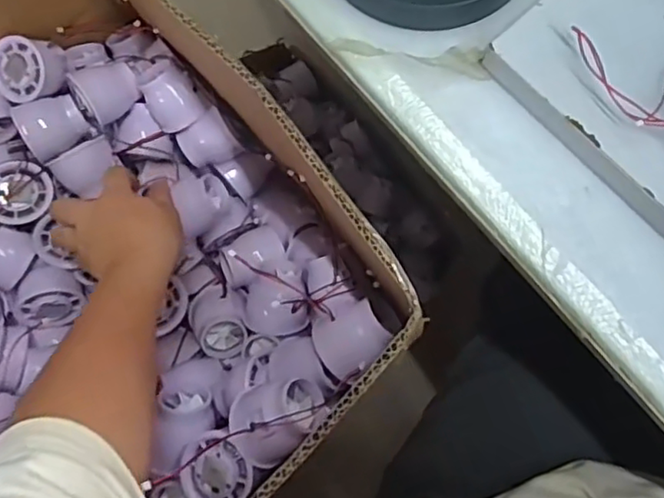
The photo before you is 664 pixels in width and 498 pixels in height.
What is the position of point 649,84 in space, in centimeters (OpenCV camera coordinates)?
(20.2, -10.4, 36.1)

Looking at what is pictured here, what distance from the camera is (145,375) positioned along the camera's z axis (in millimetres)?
426

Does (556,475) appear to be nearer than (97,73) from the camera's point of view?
Yes

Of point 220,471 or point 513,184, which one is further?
point 220,471

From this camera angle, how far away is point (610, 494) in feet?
1.46

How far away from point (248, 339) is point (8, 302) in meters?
0.22

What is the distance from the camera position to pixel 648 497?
44.0 cm

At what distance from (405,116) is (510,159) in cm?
7.6

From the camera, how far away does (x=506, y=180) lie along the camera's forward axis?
39.3 centimetres

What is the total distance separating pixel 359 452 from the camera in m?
1.10

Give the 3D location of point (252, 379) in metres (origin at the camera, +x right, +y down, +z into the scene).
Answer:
(-0.059, 0.098, 0.511)

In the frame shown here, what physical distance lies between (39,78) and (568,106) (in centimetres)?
45.9

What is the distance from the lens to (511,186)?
1.285 feet

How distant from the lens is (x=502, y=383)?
1.872 ft

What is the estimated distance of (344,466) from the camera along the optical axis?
1.10 meters

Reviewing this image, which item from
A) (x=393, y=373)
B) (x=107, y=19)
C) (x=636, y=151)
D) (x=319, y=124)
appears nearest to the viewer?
(x=636, y=151)

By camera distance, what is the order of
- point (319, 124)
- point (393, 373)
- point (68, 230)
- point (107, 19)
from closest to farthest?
1. point (68, 230)
2. point (107, 19)
3. point (319, 124)
4. point (393, 373)

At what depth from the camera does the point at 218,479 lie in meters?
0.49

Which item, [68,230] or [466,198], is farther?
[68,230]

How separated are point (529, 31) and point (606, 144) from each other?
0.292 ft

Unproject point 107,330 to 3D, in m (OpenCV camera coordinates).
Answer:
(-0.140, 0.048, 0.422)

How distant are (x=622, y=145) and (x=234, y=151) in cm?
35.4

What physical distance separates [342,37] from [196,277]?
290 mm
